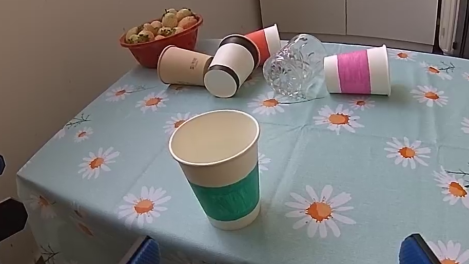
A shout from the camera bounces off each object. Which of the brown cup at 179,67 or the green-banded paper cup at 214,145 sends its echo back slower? The brown cup.
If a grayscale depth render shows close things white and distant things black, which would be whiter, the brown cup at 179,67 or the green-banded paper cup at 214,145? The green-banded paper cup.
